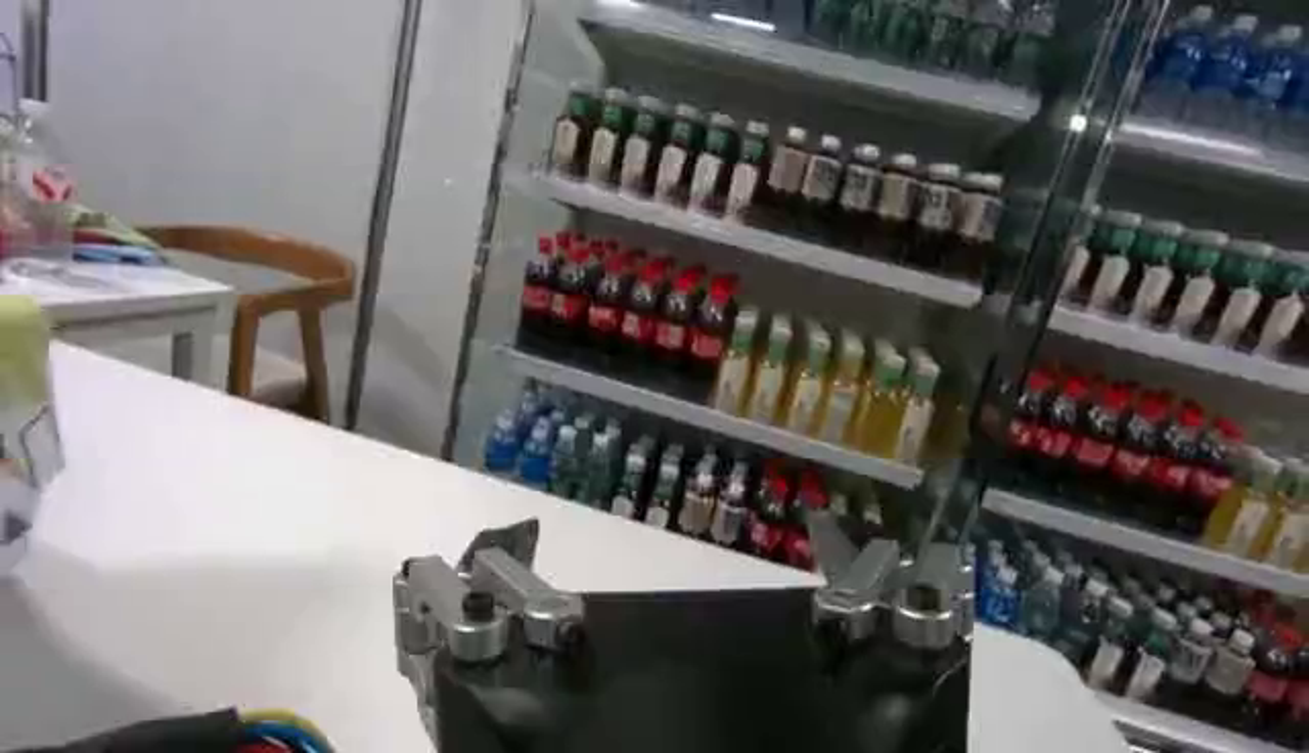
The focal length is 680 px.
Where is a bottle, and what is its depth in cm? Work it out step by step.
Position in the image: (710, 176)
Edges: (704, 212), (723, 116)
Size in the image = sqrt((723 - 704)^2 + (212 - 116)^2) = 98 px
Real size: about 18.2 cm
Depth = focal length * real size / size in the image = 680 * 18.2 / 98 = 126.3 cm
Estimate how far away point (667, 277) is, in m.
1.394
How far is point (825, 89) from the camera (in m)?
1.371
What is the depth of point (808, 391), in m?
1.331
